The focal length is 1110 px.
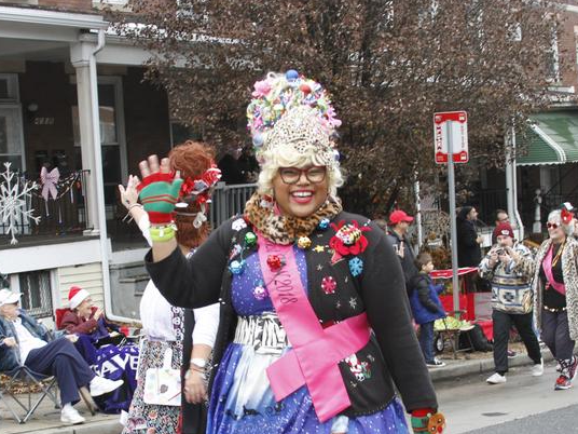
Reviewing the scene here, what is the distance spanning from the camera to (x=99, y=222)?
16369 millimetres

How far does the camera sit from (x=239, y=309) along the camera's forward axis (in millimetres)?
3832

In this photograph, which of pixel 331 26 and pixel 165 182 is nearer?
pixel 165 182

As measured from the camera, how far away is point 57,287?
15861 millimetres

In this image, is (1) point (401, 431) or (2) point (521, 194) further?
(2) point (521, 194)

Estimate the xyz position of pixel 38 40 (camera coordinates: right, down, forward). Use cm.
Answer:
(-359, -252, 1607)

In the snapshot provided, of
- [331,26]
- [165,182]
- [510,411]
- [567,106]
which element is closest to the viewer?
[165,182]

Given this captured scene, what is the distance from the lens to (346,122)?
537 inches

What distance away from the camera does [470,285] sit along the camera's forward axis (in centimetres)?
1493

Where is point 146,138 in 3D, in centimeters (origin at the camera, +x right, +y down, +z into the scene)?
(-258, -141, 2012)

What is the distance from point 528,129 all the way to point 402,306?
15.7 m

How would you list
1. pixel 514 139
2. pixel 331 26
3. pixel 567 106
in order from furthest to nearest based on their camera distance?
pixel 567 106
pixel 514 139
pixel 331 26

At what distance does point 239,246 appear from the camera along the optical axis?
12.7 ft

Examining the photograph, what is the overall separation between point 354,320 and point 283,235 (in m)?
0.38

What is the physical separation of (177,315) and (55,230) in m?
11.5

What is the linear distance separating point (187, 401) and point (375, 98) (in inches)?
371

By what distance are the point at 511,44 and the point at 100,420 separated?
7818mm

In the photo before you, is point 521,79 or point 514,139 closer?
point 521,79

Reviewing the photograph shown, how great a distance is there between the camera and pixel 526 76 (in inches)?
595

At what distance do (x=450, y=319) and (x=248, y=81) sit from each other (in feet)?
13.0

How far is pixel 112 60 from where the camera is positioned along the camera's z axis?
16.7 metres

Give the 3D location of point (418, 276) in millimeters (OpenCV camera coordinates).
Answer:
(1340, 617, 11368)

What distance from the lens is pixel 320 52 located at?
1353cm
